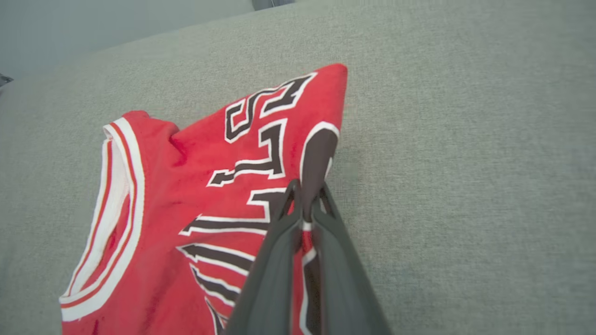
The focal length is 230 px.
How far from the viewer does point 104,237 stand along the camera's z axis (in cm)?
19.5

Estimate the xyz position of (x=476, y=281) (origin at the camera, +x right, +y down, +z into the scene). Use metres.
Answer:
(0.108, 0.069, 0.134)

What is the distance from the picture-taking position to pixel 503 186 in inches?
5.92

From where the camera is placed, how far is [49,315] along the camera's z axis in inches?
7.45

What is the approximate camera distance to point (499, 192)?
0.149 m

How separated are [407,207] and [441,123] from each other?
74 millimetres

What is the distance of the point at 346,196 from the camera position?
168 mm

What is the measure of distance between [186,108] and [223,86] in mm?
45

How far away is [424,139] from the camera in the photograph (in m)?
0.173

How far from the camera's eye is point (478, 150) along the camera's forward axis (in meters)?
0.163

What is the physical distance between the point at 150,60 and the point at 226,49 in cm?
11.7

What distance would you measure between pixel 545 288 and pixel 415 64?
18.4 centimetres

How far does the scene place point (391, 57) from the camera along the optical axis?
211mm

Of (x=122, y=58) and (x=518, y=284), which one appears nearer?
(x=518, y=284)

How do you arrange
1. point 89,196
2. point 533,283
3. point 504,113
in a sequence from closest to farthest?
point 533,283 < point 504,113 < point 89,196

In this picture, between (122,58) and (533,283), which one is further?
(122,58)

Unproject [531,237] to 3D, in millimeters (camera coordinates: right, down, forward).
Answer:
(146, 44, 136)

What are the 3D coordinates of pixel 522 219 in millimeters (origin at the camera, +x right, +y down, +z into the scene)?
(144, 34, 141)

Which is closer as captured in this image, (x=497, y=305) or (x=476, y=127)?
(x=497, y=305)

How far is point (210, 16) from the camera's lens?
1.904 feet

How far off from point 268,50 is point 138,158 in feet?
0.558

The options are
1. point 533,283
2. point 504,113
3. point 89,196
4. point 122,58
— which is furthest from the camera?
point 122,58

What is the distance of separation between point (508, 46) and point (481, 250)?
7.12 inches
